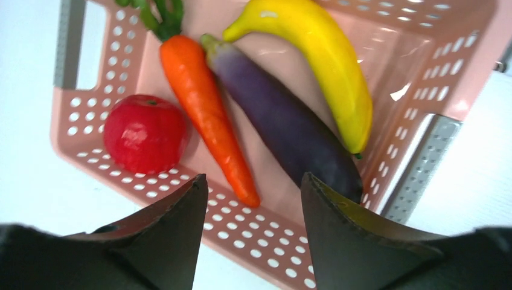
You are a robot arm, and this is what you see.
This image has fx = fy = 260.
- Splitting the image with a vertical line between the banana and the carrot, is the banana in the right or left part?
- Right
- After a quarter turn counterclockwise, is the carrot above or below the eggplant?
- Below
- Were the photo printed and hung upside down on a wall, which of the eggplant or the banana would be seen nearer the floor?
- The banana
